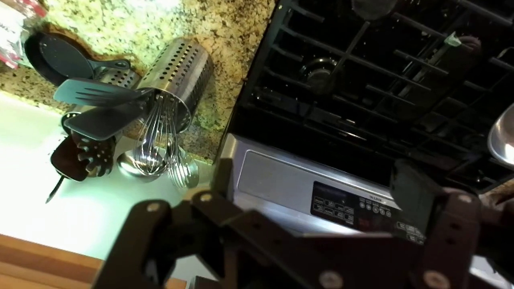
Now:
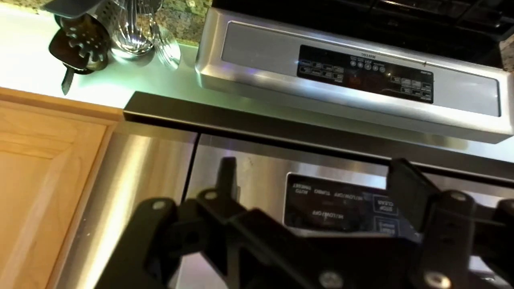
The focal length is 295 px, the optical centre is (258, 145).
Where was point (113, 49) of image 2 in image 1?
[122, 164]
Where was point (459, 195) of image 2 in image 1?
on the gripper
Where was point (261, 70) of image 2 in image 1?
[275, 204]
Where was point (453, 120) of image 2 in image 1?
hidden
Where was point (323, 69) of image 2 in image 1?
[335, 209]
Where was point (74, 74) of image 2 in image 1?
[63, 180]
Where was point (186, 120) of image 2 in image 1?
out of view
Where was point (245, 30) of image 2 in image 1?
[262, 160]
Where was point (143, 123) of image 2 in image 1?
out of view
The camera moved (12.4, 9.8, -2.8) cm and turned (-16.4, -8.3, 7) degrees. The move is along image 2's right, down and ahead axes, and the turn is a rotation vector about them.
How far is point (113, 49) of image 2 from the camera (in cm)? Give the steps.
Match in image 1: (122, 164)
Lens distortion: small
Without the rotation = (122, 164) rotated by (16.4, 8.3, -7) degrees = (167, 93)
Parallax in x = 167 − 113 = 54 px
Pixels from centre = 167 − 258 = -91 px
Depth = (focal length × move right − pixels from centre × move ahead) / parallax = (295 × 12.4 − (-91) × (-2.8)) / 54 = (3658 − 254.8) / 54 = 3403.2 / 54 = 63.0 cm
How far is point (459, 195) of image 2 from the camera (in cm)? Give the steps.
Match in image 1: it moves with the camera, so can't triangulate
Estimated depth ≈ 11.8 cm
